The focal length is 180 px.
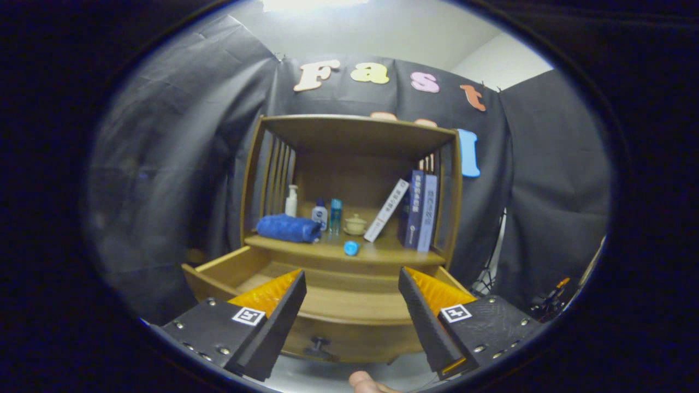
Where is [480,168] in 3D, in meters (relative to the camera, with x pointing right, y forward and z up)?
(0.717, 0.811, 0.229)

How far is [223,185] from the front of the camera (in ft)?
2.244

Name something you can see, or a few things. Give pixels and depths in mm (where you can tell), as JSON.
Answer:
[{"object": "rolled blue towel", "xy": [288, 227], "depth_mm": 446}, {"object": "small dark knob", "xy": [319, 345]}, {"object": "wooden cabinet", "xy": [349, 164], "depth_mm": 742}, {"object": "small lidded cup", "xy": [355, 224], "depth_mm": 633}, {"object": "countertop", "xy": [382, 254], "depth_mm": 440}, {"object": "white pump bottle", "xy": [292, 201], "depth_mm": 633}]

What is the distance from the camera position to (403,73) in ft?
2.749

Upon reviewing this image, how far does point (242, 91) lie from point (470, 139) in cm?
128.9

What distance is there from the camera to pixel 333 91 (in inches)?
32.73

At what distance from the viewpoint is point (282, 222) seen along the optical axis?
0.459 m

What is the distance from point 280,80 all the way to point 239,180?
0.801m

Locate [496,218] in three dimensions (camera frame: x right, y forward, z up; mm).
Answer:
(853, 813, -103)

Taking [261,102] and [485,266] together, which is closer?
[261,102]

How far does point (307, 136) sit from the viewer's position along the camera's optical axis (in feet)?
1.783

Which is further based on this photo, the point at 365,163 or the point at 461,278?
the point at 461,278

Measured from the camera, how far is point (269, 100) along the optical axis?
0.786 meters

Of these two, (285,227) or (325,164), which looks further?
(325,164)

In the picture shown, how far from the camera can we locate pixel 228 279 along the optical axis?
288 mm

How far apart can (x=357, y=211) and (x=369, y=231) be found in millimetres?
176

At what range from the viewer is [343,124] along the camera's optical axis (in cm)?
44.4

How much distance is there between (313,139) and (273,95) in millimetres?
637
